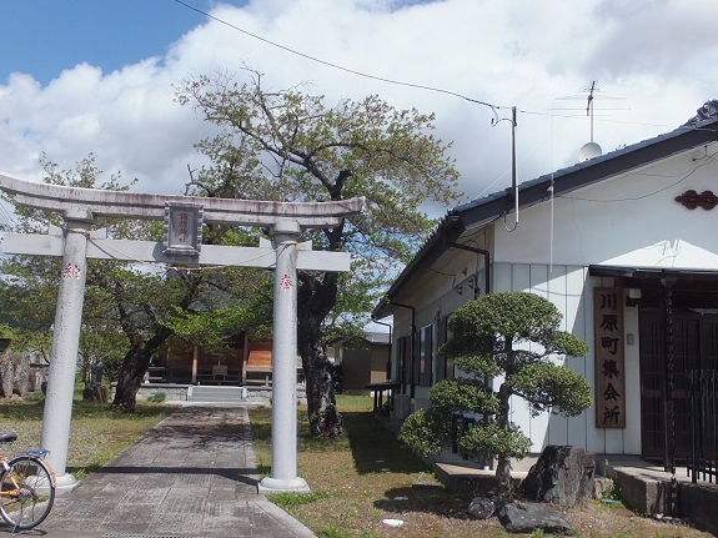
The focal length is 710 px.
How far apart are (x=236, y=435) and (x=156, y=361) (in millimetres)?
17948

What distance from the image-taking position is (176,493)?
9.04 meters

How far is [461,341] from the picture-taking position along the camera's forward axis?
8038mm

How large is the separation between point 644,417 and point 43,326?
17.7 meters

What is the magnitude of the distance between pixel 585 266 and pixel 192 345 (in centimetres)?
1653

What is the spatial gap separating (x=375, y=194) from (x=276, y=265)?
454cm

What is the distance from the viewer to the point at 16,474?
7.54 metres

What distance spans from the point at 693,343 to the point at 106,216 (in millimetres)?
8436

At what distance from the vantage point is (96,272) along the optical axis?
20012 millimetres

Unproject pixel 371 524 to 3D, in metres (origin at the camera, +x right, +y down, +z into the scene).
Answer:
(0.13, 2.69, 7.46)

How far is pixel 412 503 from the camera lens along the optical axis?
8.37 metres

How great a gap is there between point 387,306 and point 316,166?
30.7 feet

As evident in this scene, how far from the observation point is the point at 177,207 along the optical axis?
9606 millimetres

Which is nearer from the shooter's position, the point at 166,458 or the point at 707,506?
the point at 707,506

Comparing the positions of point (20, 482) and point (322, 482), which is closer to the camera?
point (20, 482)

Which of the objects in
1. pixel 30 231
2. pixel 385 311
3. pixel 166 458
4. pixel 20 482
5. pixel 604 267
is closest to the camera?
pixel 20 482

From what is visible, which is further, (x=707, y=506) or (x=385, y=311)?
(x=385, y=311)

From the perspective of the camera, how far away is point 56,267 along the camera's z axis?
1983 centimetres

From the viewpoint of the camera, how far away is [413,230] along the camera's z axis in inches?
551

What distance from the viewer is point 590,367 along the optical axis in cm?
1011

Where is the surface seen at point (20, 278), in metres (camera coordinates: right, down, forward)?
(-9.86, 0.29, 20.74)

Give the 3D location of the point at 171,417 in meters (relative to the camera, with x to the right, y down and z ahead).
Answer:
(-5.48, 4.35, 20.78)

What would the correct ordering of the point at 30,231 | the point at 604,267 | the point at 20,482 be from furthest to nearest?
the point at 30,231 → the point at 604,267 → the point at 20,482
